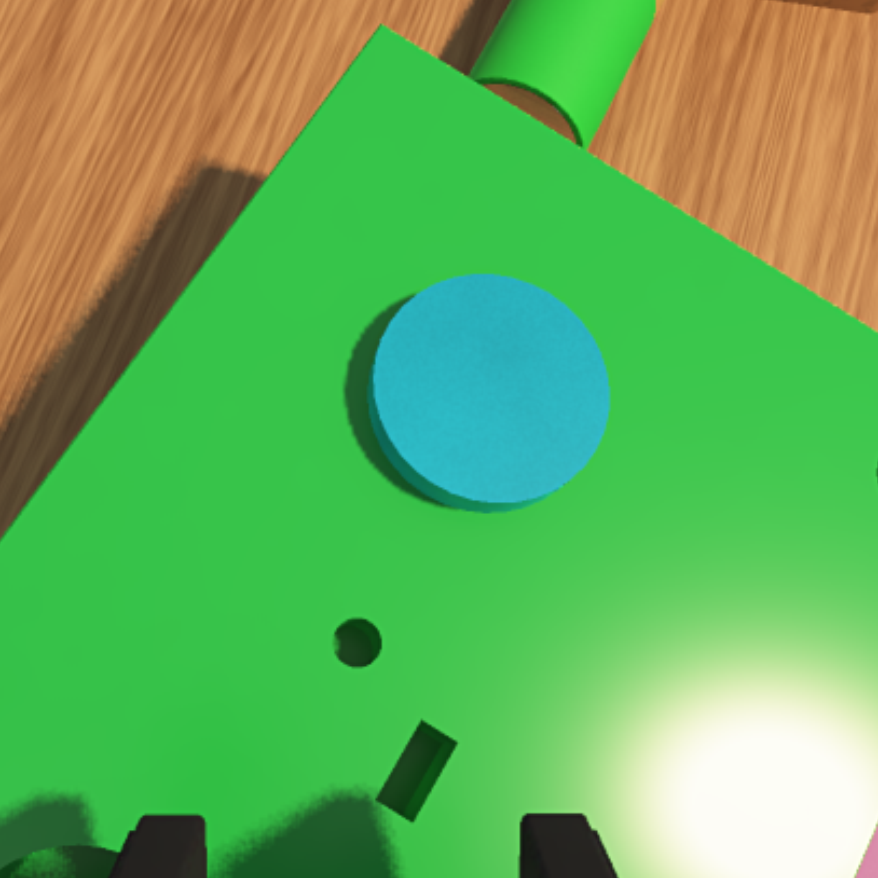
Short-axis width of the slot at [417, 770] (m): 0.007
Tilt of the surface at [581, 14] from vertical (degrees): 88
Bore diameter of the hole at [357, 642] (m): 0.008
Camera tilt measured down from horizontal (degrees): 69
